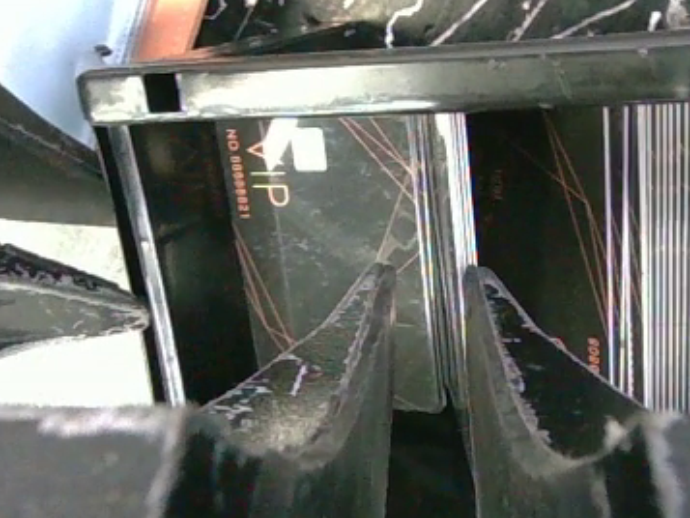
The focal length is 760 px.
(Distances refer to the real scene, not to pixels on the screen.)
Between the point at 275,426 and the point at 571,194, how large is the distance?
11.2cm

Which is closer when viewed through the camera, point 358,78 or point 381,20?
point 358,78

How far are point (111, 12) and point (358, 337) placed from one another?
15.0cm

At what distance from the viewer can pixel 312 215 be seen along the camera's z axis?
0.216 metres

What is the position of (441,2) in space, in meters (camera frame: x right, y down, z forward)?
(0.024, -0.064, 0.184)

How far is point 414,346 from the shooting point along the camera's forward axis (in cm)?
21.0

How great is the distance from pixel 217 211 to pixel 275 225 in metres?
0.017

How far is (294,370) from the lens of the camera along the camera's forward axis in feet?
0.320

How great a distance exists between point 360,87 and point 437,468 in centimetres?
12.1

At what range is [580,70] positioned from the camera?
0.347 ft

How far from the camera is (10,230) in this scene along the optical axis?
25.0 cm

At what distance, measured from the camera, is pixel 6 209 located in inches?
8.53

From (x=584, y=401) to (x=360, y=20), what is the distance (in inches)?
5.44

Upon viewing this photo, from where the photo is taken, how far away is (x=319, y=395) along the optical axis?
0.292 feet

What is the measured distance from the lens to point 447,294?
0.659 ft

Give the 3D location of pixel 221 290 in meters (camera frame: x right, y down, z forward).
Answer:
(-0.034, 0.009, 0.220)

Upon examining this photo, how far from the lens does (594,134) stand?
0.163 meters

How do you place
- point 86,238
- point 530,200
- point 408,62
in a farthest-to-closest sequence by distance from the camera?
point 86,238 > point 530,200 > point 408,62

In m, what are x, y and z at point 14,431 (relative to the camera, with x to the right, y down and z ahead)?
(-0.015, 0.008, 0.038)

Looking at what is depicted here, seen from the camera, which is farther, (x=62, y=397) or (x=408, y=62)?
(x=62, y=397)

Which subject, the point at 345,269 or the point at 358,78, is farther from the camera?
the point at 345,269

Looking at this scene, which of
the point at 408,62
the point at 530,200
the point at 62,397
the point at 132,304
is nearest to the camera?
the point at 408,62

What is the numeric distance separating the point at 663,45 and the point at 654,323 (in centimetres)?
8.4
